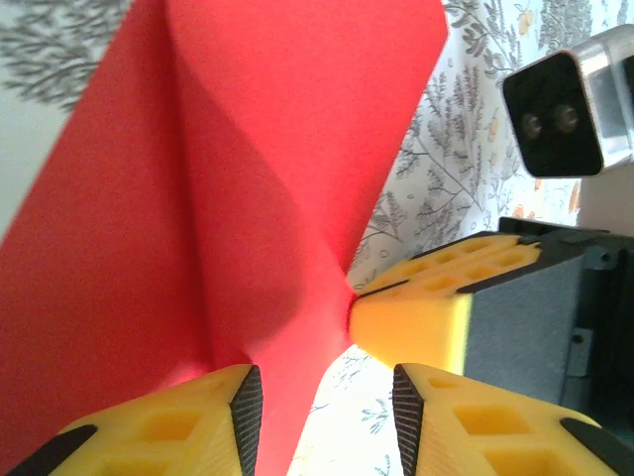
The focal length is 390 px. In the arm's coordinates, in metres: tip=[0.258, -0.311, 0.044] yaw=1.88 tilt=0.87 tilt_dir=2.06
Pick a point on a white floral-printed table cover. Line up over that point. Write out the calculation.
White floral-printed table cover: at (459, 178)
Spot straight below the gripper: (250, 338)
Error right in the picture ≈ 0.136 m
Error up in the picture ≈ 0.029 m
Picture right, in the arm's axes = (cos(yaw), sin(yaw)) = (cos(1.88), sin(1.88)) = (-0.304, 0.953)
Picture up, in the arm's axes = (-sin(yaw), cos(yaw)) = (-0.953, -0.304)
Move = error right × picture right + error up × picture up = 0.136 × (-0.304, 0.953) + 0.029 × (-0.953, -0.304) = (-0.069, 0.121) m
Target = tip + move = (0.258, -0.311) + (-0.069, 0.121) = (0.189, -0.190) m
Distance to move = √((-0.069)² + 0.121²) = 0.139 m
Lined up to begin with (within 0.02 m)? 0.139 ≥ 0.02, so no
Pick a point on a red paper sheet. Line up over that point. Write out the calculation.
Red paper sheet: at (183, 237)
Spot straight below the gripper: (250, 338)
Error right in the picture ≈ -0.016 m
Error up in the picture ≈ 0.035 m
Picture right, in the arm's axes = (cos(yaw), sin(yaw)) = (cos(1.88), sin(1.88)) = (-0.304, 0.953)
Picture up, in the arm's axes = (-sin(yaw), cos(yaw)) = (-0.953, -0.304)
Move = error right × picture right + error up × picture up = -0.016 × (-0.304, 0.953) + 0.035 × (-0.953, -0.304) = (-0.028, -0.026) m
Target = tip + move = (0.258, -0.311) + (-0.028, -0.026) = (0.230, -0.337) m
Distance to move = √((-0.028)² + (-0.026)²) = 0.038 m
Lined up to begin with (within 0.02 m)? 0.038 ≥ 0.02, so no
